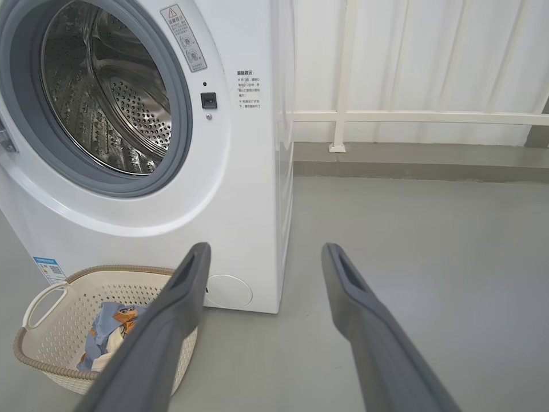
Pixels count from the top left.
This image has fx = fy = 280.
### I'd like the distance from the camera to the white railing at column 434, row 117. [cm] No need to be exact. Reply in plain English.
The white railing at column 434, row 117 sits 110 centimetres from the camera.

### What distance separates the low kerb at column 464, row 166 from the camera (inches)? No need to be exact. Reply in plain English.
The camera sees the low kerb at column 464, row 166 at a depth of 43 inches.

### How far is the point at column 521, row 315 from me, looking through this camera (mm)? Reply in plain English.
The point at column 521, row 315 sits 601 millimetres from the camera.

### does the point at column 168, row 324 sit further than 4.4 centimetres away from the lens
Yep.

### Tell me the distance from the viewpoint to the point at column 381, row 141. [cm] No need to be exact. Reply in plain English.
In camera coordinates, the point at column 381, row 141 has a depth of 127 centimetres.

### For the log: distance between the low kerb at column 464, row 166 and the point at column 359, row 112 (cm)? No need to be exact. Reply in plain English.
The distance from the low kerb at column 464, row 166 to the point at column 359, row 112 is 44 centimetres.

